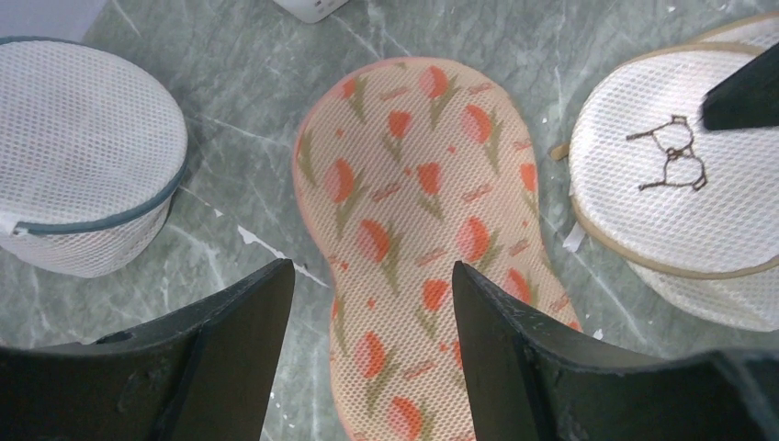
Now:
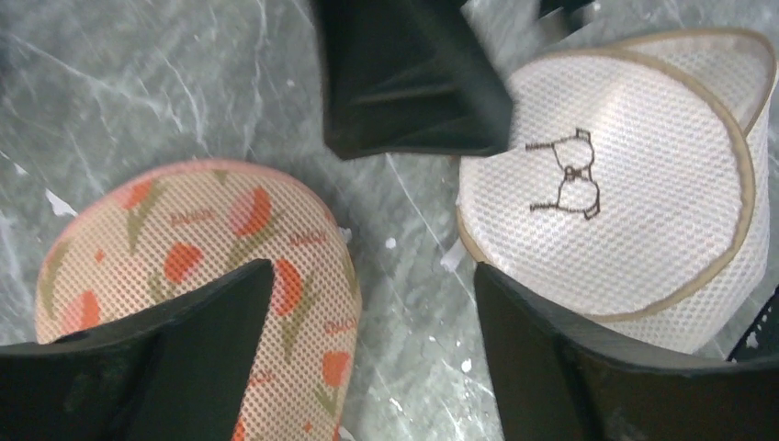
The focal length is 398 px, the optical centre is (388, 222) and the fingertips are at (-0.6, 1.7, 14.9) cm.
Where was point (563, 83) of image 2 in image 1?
[652, 79]
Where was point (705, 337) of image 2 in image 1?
out of view
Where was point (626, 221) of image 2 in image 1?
[734, 187]
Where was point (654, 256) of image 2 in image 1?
[770, 214]
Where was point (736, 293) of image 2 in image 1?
out of view
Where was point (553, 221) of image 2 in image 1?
[663, 196]
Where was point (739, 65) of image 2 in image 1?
out of view
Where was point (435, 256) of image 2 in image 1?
[555, 242]
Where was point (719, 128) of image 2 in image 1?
out of view
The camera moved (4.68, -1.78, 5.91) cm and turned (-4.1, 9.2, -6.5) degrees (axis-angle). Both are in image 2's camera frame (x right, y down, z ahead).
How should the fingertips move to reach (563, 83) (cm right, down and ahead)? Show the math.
In image 1: (652, 79)
Lens distortion: small, but the parallax is too slight for a reliable depth
Depth by eye ≈ 24.3 cm
Right of the camera ≈ 10.8 cm
Down from the camera ≈ -8.6 cm
From the fingertips = (right, down, depth) - fingertips = (10.8, -8.6, 24.3) - (-0.6, 1.7, 14.9) = (11.4, -10.3, 9.4) cm
Between the fingers? no
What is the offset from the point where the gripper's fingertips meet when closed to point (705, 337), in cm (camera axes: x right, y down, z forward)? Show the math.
In image 1: out of view, so can't triangulate
Depth by eye ≈ 23.9 cm
Right of the camera ≈ 19.4 cm
Down from the camera ≈ 7.0 cm
From the fingertips = (right, down, depth) - fingertips = (19.4, 7.0, 23.9) - (-0.6, 1.7, 14.9) = (20.0, 5.3, 9.0) cm
Between the fingers? no
